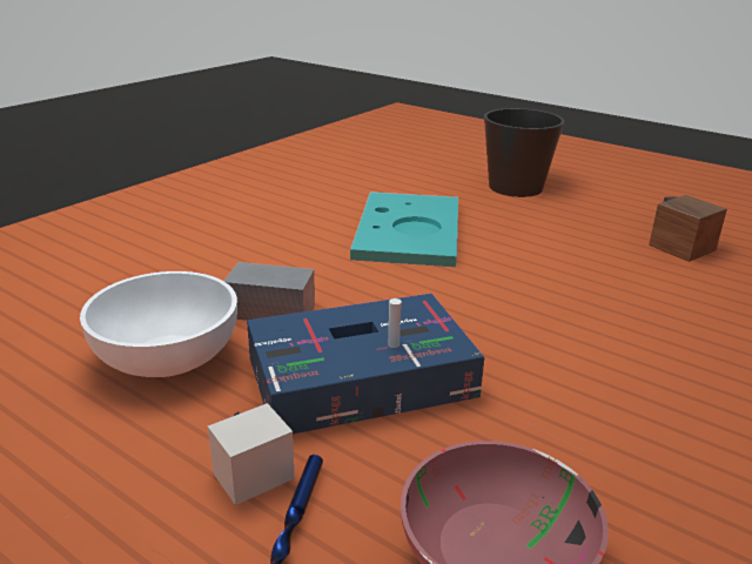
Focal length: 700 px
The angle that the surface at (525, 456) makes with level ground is 79°.
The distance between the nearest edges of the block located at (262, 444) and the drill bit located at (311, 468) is 0.004 meters.
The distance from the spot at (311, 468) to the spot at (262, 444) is 0.033 meters.
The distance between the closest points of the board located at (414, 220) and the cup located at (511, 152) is 0.060 meters.
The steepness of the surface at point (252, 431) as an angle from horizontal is 0°.
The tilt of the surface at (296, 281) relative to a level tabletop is 0°.
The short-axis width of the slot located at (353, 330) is 0.013 meters.
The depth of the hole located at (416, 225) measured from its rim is 0.005 meters.
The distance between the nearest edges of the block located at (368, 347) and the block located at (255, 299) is 0.030 meters.
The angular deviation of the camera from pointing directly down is 62°.
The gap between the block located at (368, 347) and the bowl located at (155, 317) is 0.007 meters.
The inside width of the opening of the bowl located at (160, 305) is 0.090 meters.
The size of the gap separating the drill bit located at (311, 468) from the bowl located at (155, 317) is 0.098 meters.
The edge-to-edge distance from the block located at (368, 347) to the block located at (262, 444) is 0.009 meters.
